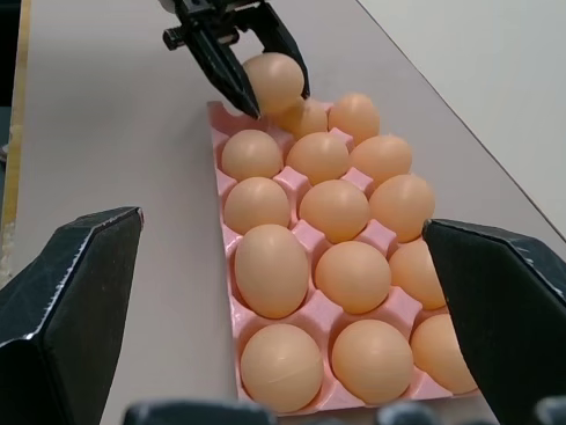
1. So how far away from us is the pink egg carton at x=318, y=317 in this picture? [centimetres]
23.4 centimeters or so.
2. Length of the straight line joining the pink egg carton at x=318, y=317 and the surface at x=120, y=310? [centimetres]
My estimate is 15.9 centimeters.
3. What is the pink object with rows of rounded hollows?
an egg carton
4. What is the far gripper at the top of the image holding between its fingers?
egg
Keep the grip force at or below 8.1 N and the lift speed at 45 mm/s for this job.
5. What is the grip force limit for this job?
8.1 N
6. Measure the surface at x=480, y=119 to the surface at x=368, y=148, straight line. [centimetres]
approx 18.7 centimeters
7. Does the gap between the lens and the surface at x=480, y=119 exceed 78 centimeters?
no
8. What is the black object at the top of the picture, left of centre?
another robot gripper
